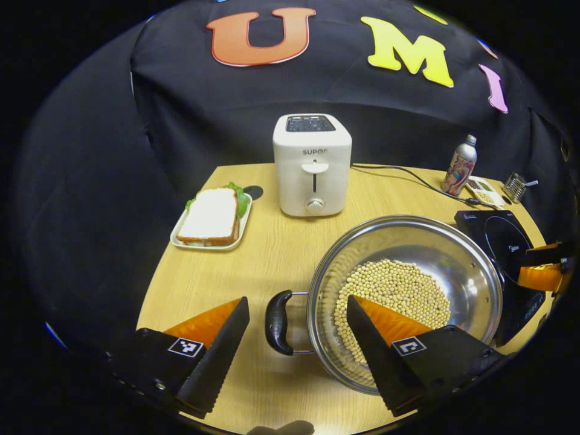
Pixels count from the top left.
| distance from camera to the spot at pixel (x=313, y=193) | 31.0 cm |
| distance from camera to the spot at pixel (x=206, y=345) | 7.3 cm |
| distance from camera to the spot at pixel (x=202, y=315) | 10.6 cm |
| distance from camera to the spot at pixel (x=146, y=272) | 50.5 cm |
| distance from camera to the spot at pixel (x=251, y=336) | 20.0 cm |
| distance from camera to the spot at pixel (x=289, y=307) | 23.2 cm |
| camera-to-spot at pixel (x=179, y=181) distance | 60.3 cm |
